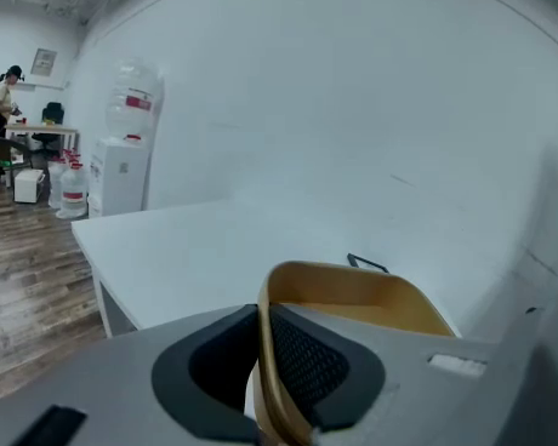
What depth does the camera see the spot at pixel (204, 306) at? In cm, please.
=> 24.3 centimetres
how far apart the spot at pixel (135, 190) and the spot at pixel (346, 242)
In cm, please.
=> 124.9 centimetres
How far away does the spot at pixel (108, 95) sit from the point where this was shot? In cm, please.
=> 66.8 centimetres
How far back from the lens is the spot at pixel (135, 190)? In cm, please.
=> 97.6 centimetres
